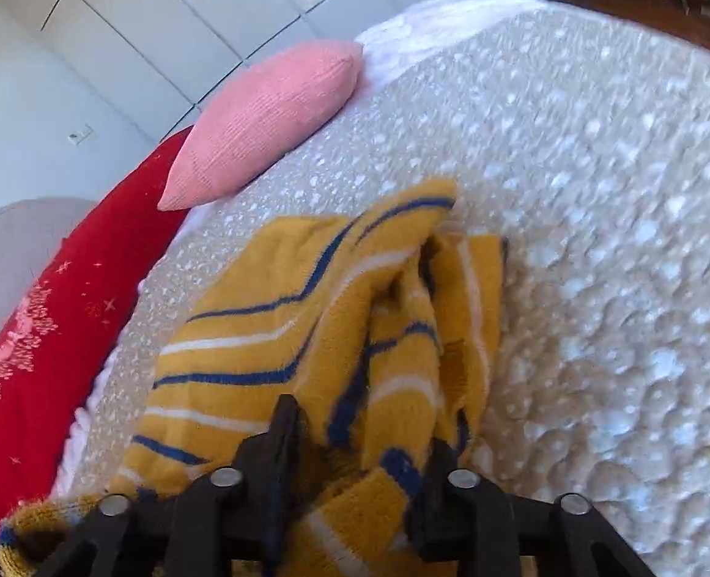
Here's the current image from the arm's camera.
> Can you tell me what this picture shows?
A black two-fingered gripper is at a mustard-yellow striped cloth on a pale, bumpy surface, with pink and red soft furnishings behind it.
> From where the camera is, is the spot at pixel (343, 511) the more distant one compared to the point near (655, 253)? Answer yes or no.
No.
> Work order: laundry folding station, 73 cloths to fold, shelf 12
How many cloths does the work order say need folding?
The work order says 73 cloths need folding.
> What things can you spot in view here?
Striped yellow cloth, pink cushion, red patterned fabric item, bumpy pale surface, black gripper, wall
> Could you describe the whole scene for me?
A crumpled yellow cloth with blue and white stripes lies on a shiny, bumpy pale surface, with the black fingers of a gripper at its near side. Farther back are a plump pink cushion and a red fabric item with a pale pattern. Behind them is a light wall with dark lines forming large panels, and the view is tilted.
